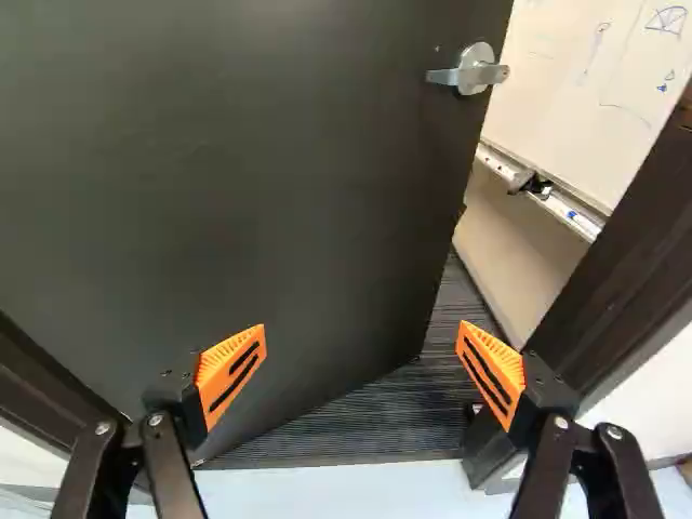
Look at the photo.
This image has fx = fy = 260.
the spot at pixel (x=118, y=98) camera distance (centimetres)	31.1
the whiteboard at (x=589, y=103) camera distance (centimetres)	69.9
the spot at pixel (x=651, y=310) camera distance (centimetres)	30.1
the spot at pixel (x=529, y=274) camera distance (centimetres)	111.2
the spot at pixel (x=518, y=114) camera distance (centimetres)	99.2
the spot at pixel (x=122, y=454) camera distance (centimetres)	9.9
